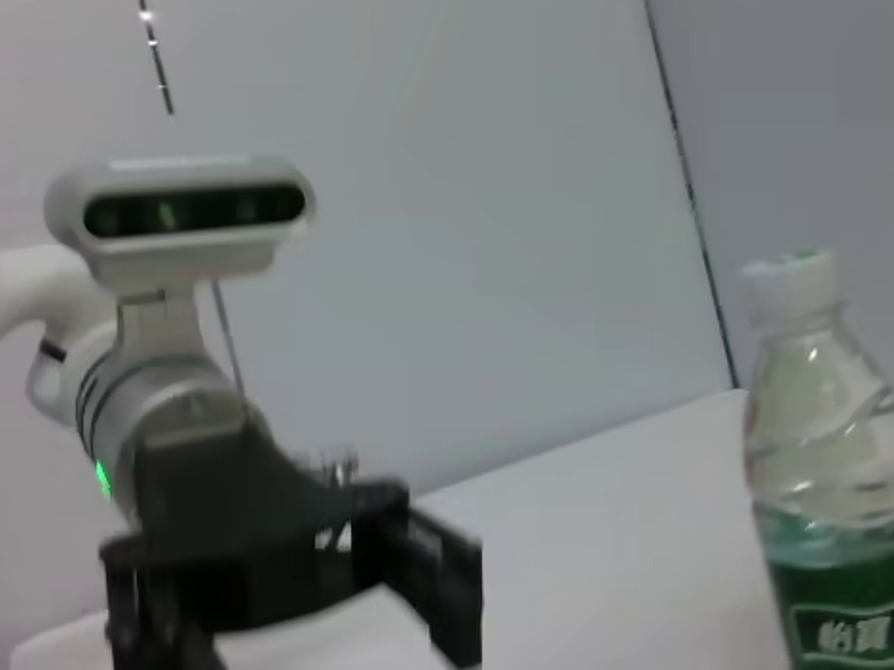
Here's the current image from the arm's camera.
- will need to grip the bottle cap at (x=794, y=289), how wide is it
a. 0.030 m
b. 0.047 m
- a
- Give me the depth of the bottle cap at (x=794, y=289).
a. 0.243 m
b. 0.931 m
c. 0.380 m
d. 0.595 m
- c
